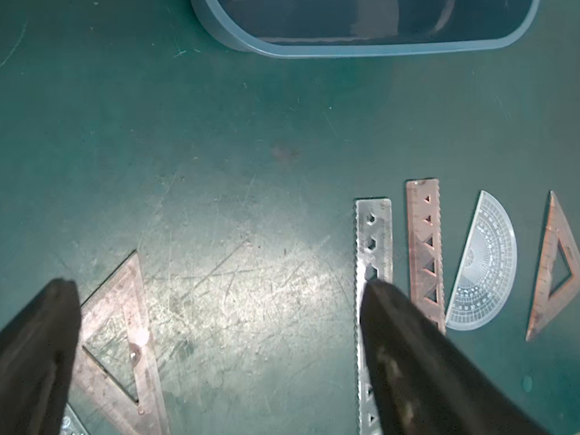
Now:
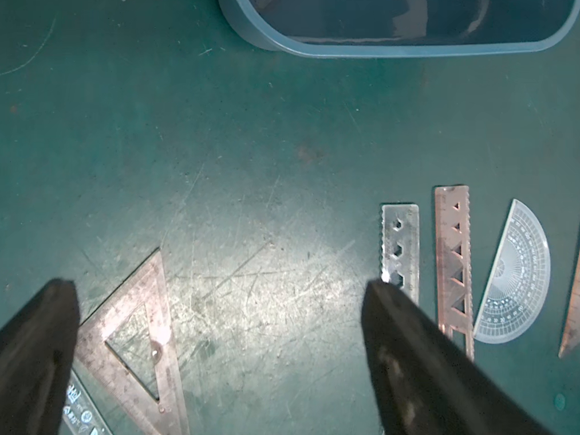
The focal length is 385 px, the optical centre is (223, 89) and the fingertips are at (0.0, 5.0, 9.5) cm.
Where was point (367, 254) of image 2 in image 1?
[342, 248]
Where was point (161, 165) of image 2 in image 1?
[137, 168]
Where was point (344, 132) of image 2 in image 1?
[318, 130]
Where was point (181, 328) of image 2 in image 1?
[160, 329]
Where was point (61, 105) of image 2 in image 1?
[34, 110]
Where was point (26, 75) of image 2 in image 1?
out of view
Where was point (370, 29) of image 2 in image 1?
[341, 29]
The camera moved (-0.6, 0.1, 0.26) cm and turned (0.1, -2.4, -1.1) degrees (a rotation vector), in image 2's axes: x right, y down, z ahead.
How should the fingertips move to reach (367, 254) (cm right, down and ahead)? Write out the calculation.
In image 1: (342, 248)
Lens distortion: small
With the camera's turn undone = (342, 248) rotated by (-0.1, 2.4, 1.1) degrees = (357, 253)
Shift in x = 357 − 367 = -10 px
Pixels from centre = 357 − 223 = 134 px
Depth = (focal length × move right − pixels from centre × move ahead) ÷ shift = (385 × (-0.6) − 134 × 0.26) ÷ (-10) = (-231 − 34.84) ÷ (-10) = -265.84 ÷ (-10) = 26.6 cm
Right of the camera ≈ 10.0 cm
Down from the camera ≈ 10.7 cm
From the fingertips = (right, down, depth) − fingertips = (10.0, 10.7, 26.6) − (0.0, 5.0, 9.5) = (10.0, 5.7, 17.1) cm
Is that point where the fingertips would close? no
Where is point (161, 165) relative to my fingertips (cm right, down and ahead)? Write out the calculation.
In image 1: (137, 168)
Lens distortion: small
With the camera's turn undone = (137, 168) rotated by (-0.1, 2.4, 1.1) degrees = (152, 167)
Shift in x = 152 − 161 = -9 px, too small to triangulate
Estimated depth ≈ 24.1 cm
Right of the camera ≈ -3.8 cm
Down from the camera ≈ 4.5 cm
From the fingertips = (right, down, depth) − fingertips = (-3.8, 4.5, 24.1) − (0.0, 5.0, 9.5) = (-3.8, -0.5, 14.6) cm
Is that point where the fingertips would close? no
